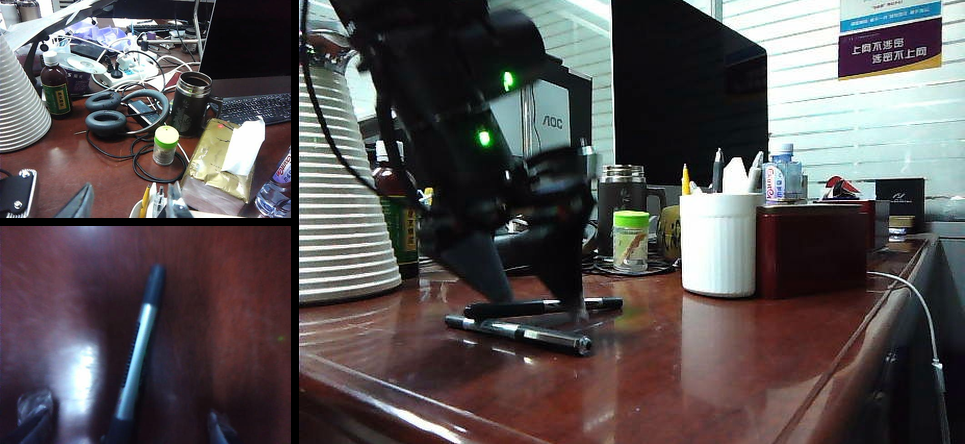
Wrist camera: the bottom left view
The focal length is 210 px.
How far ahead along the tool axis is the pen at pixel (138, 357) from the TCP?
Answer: 1.8 centimeters
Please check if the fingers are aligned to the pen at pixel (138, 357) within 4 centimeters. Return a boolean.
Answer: true
